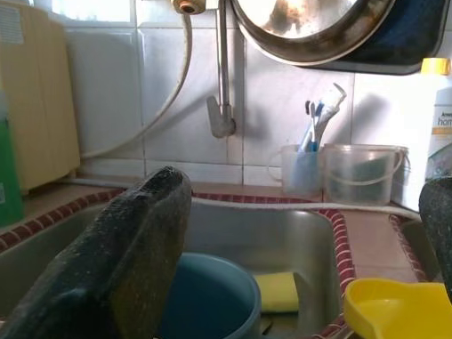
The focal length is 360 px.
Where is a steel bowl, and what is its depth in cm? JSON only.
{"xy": [308, 11], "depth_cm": 50.9}
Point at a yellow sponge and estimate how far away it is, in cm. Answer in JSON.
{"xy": [278, 291], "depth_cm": 54.8}
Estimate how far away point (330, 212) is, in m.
0.54
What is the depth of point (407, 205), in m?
0.54
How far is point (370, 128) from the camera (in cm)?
61.1
